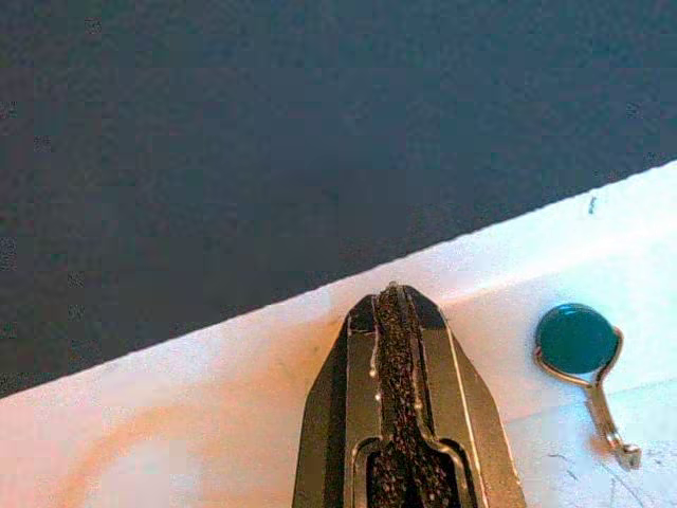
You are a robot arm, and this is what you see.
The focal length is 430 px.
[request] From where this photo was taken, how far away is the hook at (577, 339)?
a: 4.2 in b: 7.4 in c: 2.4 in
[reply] a: 4.2 in
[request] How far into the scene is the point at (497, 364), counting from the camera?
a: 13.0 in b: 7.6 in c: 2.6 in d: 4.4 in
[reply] d: 4.4 in
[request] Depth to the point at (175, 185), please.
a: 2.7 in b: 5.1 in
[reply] b: 5.1 in
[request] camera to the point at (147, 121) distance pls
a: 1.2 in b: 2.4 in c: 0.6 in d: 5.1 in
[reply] d: 5.1 in
